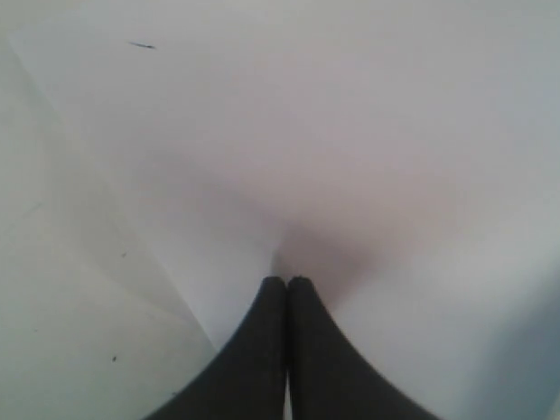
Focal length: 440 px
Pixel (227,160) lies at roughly 135 millimetres from the camera.
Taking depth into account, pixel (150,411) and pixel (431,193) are 104 millimetres apart.
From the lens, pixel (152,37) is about 141 millimetres away.
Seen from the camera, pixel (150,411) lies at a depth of 115 millimetres.
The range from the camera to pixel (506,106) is 161 millimetres.
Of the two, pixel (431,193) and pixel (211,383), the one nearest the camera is pixel (211,383).
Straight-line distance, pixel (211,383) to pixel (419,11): 153 millimetres.
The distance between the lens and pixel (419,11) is 166 millimetres.
